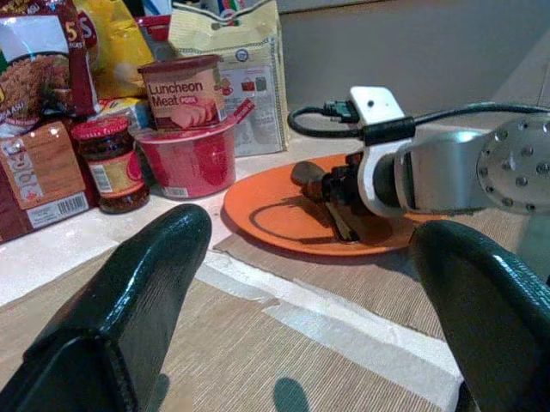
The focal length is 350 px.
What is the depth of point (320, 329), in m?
0.230
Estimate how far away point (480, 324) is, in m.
0.073
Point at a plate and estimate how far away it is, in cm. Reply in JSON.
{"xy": [264, 203], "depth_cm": 37.8}
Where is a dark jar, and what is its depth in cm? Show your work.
Pixel: (106, 142)
Edges: (98, 120), (125, 211)
Size in the image = √((125 − 98)² + (211 − 120)²) = 95 px
Actual size ≈ 10.8 cm
Depth = focal length × actual size / size in the image = 350 × 10.8 / 95 = 39.8 cm
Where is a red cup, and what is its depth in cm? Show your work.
Pixel: (192, 162)
Edges: (151, 166), (234, 154)
Size in the image = √((234 − 151)² + (166 − 154)²) = 84 px
Actual size ≈ 10.1 cm
Depth = focal length × actual size / size in the image = 350 × 10.1 / 84 = 42.1 cm
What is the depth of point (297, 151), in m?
0.545
